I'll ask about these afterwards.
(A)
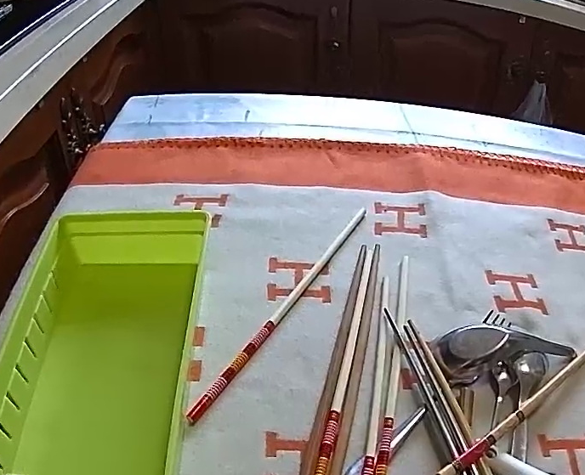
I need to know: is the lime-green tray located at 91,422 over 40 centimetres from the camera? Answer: No
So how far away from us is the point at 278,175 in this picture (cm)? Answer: Depth: 49 centimetres.
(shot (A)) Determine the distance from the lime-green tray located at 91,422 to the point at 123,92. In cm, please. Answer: approx 64 centimetres
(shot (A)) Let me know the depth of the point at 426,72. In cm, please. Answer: Approximately 98 centimetres.
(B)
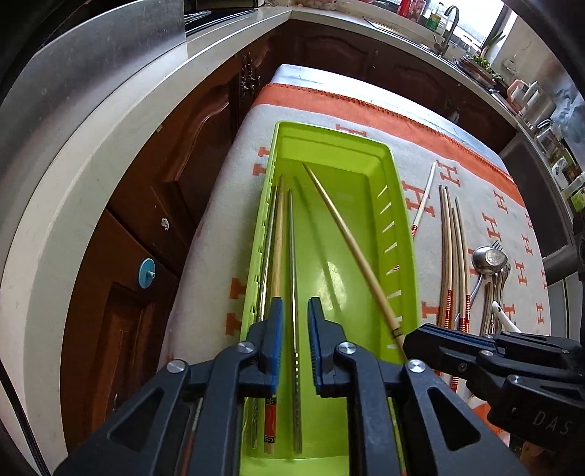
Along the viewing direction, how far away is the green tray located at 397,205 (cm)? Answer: Close to 18 centimetres.
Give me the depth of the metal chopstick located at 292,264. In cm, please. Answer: The metal chopstick located at 292,264 sits about 18 centimetres away.
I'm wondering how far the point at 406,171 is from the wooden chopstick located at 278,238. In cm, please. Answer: About 20 centimetres.
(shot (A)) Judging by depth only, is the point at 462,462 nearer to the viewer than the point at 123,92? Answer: Yes
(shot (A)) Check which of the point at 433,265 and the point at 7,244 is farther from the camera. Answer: I'd go with the point at 7,244.
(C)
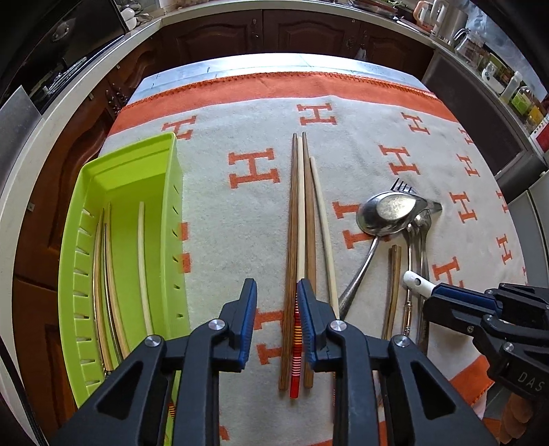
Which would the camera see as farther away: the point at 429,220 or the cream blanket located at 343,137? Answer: The cream blanket located at 343,137 is the more distant one.
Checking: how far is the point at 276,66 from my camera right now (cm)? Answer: Somewhere near 29 centimetres.
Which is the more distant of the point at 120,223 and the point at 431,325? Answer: the point at 120,223
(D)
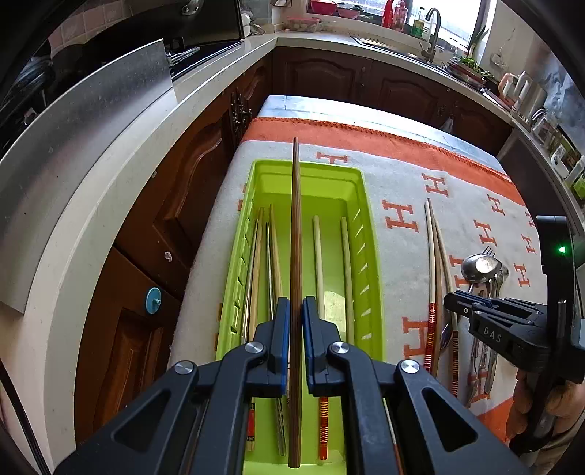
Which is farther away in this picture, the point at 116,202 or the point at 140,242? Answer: the point at 140,242
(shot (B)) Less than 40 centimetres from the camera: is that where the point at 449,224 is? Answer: Yes
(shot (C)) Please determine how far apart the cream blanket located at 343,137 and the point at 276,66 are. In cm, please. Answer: Roughly 21 centimetres in a straight line.
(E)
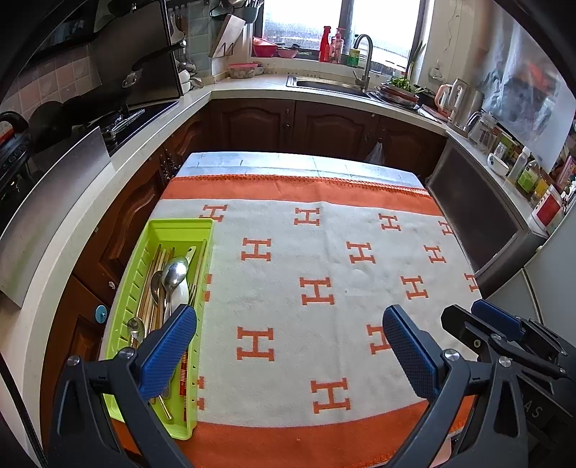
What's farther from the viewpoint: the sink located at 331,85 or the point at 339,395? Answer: The more distant is the sink located at 331,85.
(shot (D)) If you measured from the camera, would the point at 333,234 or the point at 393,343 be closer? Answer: That's the point at 393,343.
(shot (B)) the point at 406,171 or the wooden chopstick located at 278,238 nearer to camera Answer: The wooden chopstick located at 278,238, it seems.
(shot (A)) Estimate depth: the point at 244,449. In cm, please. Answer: I'd say 28 centimetres.
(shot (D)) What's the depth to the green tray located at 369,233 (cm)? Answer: Close to 19 centimetres.
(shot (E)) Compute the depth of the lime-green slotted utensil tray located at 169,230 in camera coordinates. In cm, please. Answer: 33 centimetres.
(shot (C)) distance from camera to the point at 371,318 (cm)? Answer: About 15 centimetres.
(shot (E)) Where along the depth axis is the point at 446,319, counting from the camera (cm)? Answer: Approximately 12 centimetres.
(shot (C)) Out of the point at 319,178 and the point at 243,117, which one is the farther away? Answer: The point at 243,117, it's more distant.
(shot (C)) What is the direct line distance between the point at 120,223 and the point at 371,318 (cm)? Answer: Estimated: 24 centimetres.
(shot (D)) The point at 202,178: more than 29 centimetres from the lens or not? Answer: Yes
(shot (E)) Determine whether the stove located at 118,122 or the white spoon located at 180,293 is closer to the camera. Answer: The white spoon, it seems.
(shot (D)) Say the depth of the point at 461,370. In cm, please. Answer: 16 centimetres or so.
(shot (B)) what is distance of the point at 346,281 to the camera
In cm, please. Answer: It's 18 centimetres away.
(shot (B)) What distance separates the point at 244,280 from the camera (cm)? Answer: 17 centimetres.
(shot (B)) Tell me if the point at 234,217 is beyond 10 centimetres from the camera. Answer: Yes
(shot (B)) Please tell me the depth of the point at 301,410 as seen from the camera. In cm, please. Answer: It's 14 centimetres away.
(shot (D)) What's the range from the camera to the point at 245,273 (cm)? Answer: Depth: 20 centimetres.
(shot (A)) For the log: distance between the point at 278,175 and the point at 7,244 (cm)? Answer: About 29 centimetres, straight-line.
